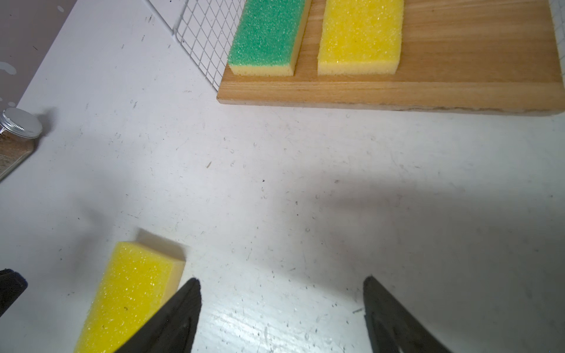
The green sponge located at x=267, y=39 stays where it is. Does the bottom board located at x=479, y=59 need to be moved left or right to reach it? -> left
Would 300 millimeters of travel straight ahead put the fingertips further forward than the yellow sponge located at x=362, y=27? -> Yep.
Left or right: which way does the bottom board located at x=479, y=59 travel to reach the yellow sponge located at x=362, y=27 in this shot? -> left
